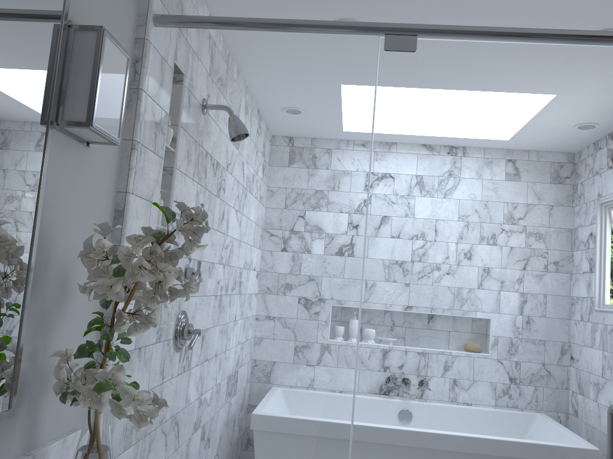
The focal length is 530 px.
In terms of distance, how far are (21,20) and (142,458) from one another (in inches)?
140

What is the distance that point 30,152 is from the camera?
3.69ft

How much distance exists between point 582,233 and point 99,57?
18.7 feet

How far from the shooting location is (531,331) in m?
5.40

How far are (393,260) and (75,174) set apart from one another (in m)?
4.92

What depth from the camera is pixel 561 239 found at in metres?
5.87

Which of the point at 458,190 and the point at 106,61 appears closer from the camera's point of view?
the point at 106,61

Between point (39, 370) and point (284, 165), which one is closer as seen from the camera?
point (39, 370)

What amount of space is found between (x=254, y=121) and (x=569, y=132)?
12.1ft

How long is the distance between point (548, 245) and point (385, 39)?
194 inches

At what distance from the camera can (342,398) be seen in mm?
5253

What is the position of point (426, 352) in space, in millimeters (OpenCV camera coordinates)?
(1219, 1250, 5392)

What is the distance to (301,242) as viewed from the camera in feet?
20.7

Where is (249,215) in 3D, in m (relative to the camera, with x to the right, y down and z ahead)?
(-0.66, -0.16, 6.11)

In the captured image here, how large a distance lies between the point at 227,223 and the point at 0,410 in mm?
4562

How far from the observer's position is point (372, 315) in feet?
19.0

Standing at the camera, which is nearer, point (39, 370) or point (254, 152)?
point (39, 370)

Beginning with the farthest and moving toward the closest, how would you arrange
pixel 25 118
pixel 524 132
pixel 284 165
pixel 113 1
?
pixel 284 165 → pixel 524 132 → pixel 113 1 → pixel 25 118

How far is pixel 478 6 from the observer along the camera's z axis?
6.71ft

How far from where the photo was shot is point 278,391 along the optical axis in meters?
5.41

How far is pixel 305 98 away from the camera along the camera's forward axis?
644cm

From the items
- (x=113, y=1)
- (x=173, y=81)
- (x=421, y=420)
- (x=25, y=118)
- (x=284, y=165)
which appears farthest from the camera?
(x=284, y=165)

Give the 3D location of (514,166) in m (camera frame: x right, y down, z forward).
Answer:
(2.49, -0.76, 6.35)
